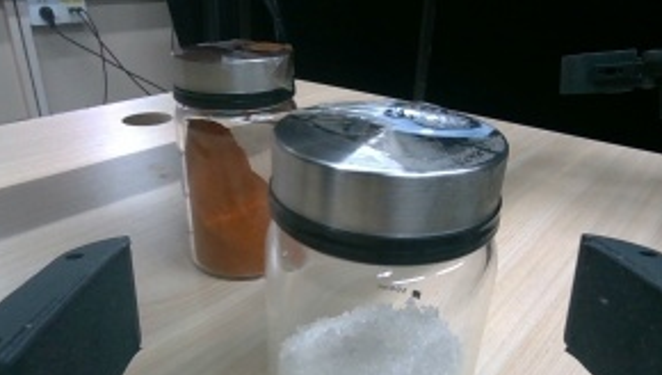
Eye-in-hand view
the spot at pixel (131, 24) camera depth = 1.56 m
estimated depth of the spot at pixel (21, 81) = 1.32 m
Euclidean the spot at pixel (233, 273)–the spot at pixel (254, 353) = 0.06 m
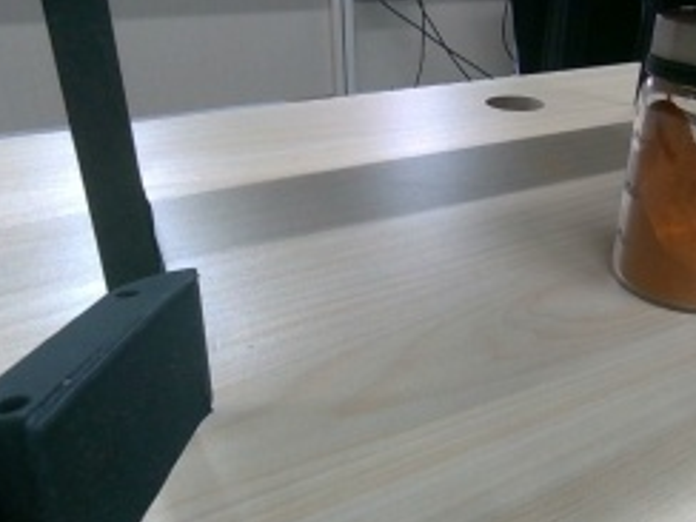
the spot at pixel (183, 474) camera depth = 0.18 m
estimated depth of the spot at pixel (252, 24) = 1.41 m
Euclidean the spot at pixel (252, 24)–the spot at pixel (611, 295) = 1.33 m
